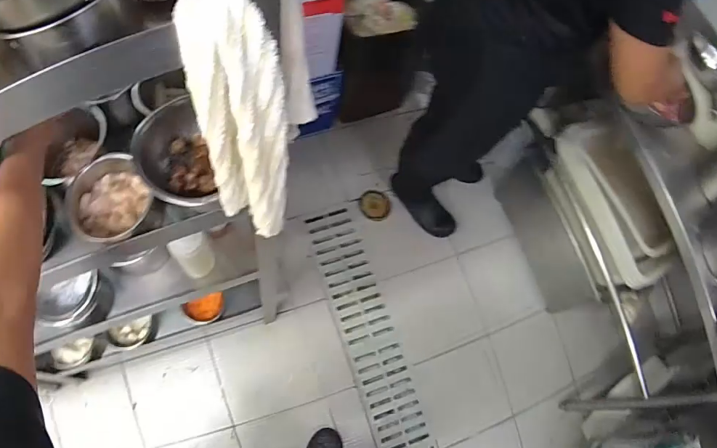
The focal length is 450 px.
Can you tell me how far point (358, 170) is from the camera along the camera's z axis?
1681 mm

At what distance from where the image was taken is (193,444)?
121.6 cm

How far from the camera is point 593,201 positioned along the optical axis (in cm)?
112.4

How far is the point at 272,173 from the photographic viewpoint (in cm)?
44.6

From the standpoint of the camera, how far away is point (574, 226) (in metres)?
1.28

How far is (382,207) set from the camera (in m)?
1.63

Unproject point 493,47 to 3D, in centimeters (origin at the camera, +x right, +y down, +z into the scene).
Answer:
(26.4, -33.0, 77.3)

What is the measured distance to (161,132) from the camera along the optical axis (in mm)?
556

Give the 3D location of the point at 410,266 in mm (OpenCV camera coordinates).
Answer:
(180, 144, 1546)

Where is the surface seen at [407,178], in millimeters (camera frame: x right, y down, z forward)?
(168, -156, 1530)

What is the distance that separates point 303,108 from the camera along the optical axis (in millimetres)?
439

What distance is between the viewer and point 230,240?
36.17 inches
